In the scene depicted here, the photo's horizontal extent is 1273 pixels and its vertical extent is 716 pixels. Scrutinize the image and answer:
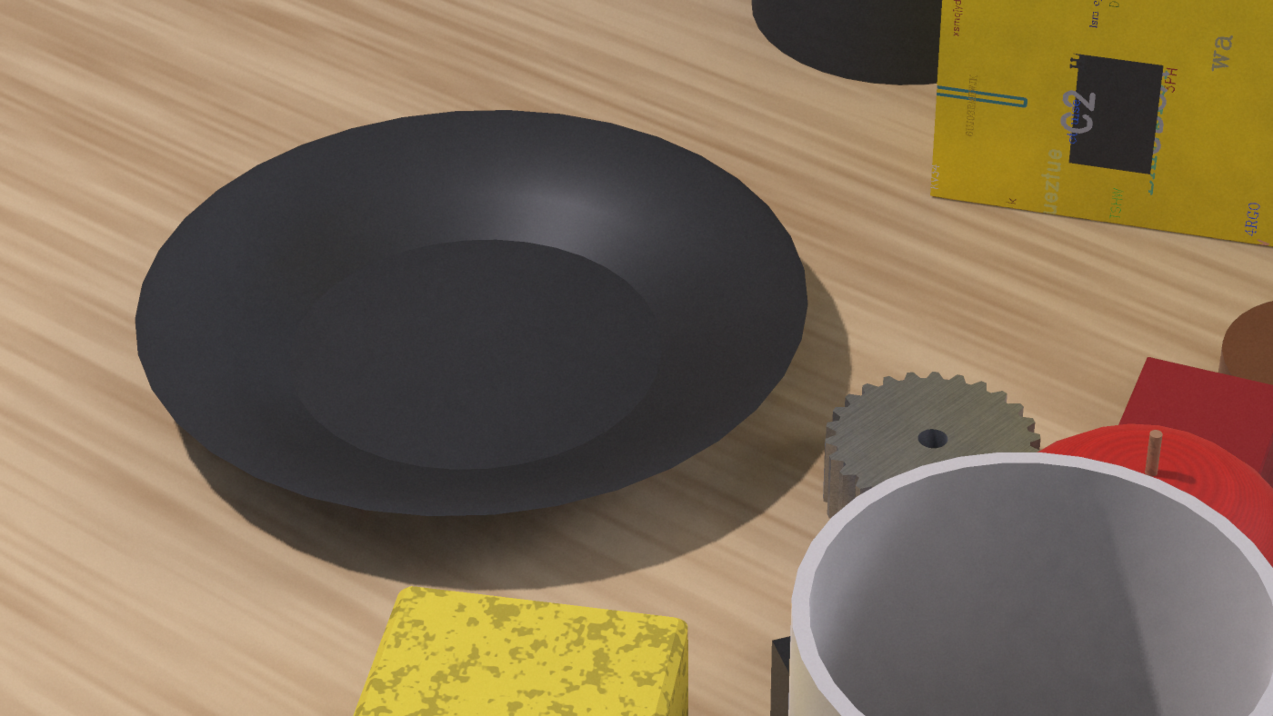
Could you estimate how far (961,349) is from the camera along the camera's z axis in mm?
699

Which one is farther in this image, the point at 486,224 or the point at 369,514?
the point at 486,224

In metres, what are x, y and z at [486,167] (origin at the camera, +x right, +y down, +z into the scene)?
(-0.040, -0.051, 0.742)

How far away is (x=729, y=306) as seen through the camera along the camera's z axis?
694 mm

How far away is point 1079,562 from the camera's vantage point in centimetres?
51.3

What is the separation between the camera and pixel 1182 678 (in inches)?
20.17

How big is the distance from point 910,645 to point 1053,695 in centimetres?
3.3

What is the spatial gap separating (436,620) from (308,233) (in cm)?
18.0

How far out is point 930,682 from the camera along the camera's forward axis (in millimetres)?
532

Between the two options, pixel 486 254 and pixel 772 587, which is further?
pixel 486 254

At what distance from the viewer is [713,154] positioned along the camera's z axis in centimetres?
77.0

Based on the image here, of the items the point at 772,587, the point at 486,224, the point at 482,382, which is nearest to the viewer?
the point at 772,587

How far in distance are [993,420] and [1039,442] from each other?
12 millimetres

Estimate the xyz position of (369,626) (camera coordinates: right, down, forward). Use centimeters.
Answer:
(-6.0, 6.0, 62.4)

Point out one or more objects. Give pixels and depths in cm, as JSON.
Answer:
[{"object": "plate", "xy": [471, 313], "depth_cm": 70.8}]

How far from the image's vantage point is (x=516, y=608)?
57.5cm

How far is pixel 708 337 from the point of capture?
68.9 centimetres

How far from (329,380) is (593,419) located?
0.221ft
